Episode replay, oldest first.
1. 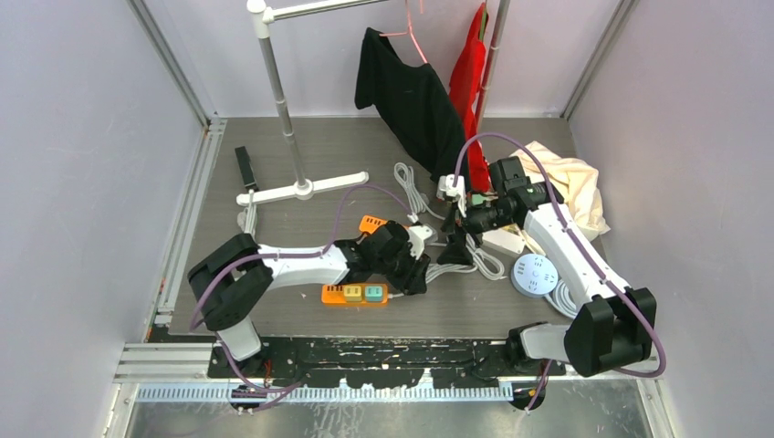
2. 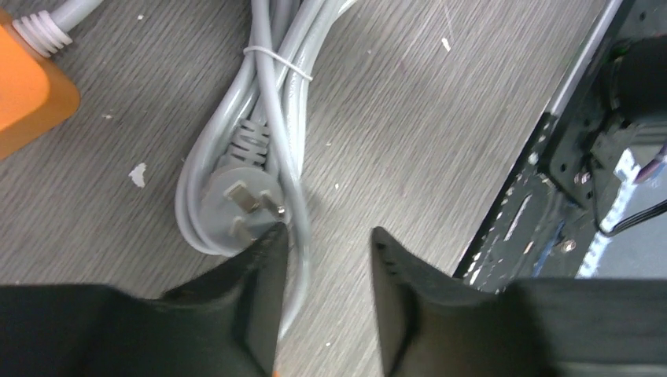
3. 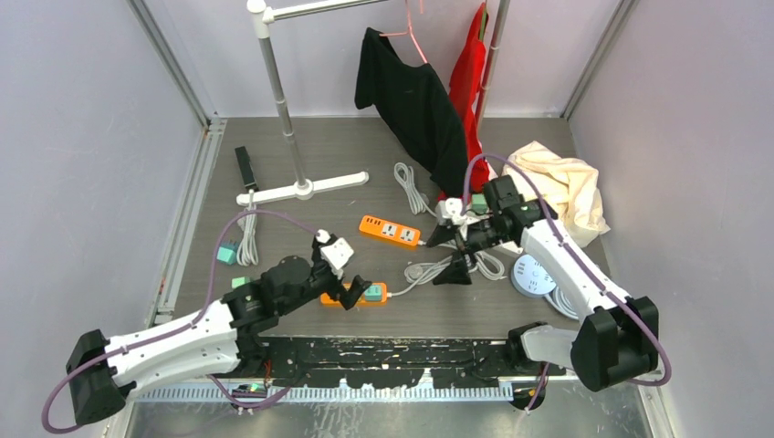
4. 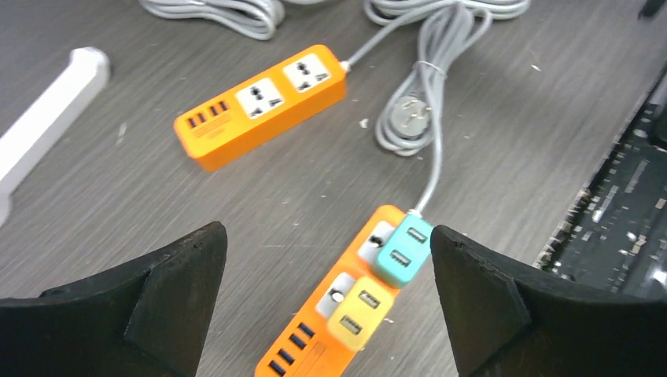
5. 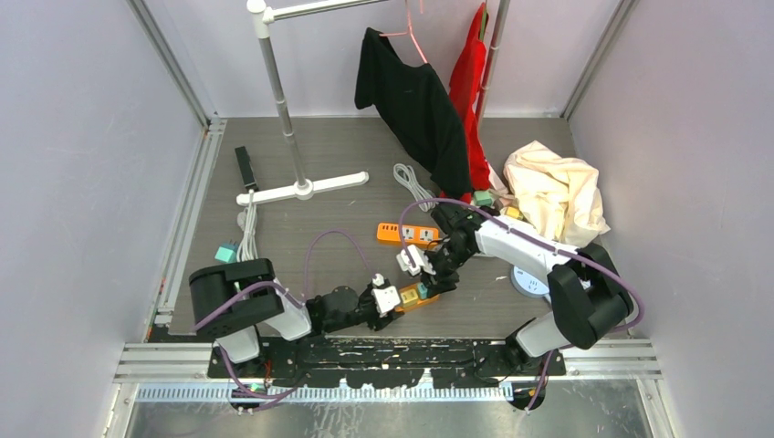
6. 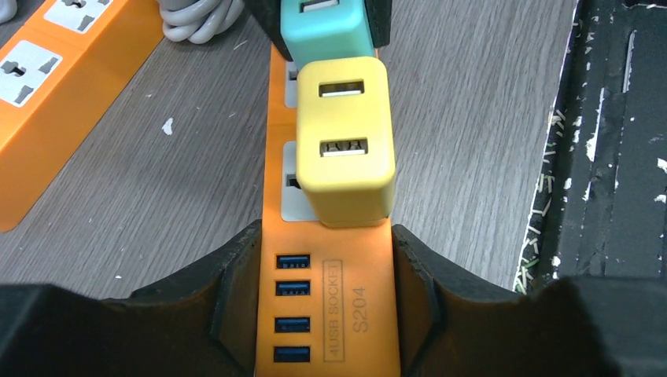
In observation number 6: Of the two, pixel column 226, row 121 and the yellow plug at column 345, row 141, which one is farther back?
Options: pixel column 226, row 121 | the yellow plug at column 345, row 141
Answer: pixel column 226, row 121
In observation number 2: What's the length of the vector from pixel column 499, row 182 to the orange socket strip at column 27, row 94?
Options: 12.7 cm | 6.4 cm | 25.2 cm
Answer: 25.2 cm
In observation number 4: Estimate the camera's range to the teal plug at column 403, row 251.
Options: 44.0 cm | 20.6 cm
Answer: 20.6 cm
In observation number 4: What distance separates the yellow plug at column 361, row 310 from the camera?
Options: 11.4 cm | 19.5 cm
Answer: 19.5 cm
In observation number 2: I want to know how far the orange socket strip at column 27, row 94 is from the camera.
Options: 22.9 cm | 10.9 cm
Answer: 10.9 cm
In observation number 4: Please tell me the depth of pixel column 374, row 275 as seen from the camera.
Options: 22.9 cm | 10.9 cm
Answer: 22.9 cm
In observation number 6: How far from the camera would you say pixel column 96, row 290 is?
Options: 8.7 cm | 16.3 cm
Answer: 16.3 cm
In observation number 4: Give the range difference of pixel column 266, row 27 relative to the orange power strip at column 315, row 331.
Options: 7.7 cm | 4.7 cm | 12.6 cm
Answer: 12.6 cm
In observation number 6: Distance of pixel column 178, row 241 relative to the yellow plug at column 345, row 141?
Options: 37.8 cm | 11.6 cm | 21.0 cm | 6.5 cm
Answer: 11.6 cm
